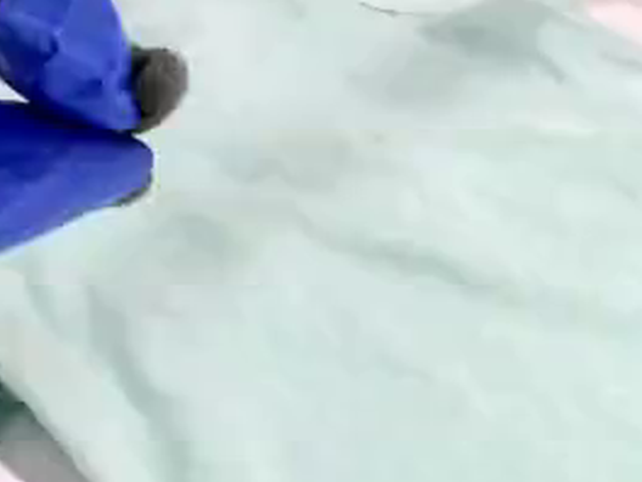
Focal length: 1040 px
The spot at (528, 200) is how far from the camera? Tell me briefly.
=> The depth of the spot at (528, 200) is 216 millimetres.
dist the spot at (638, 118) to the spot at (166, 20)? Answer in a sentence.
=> Between the spot at (638, 118) and the spot at (166, 20), the distance is 119 millimetres.
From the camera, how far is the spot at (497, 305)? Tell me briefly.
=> The spot at (497, 305) is at a depth of 194 millimetres.
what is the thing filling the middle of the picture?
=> a pale green cloth
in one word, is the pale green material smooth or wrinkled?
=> wrinkled
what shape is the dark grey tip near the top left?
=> rounded, like a knob
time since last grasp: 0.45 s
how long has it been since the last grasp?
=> it has been 0.45 s since the last grasp.
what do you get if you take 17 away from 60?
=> forty-three (43)
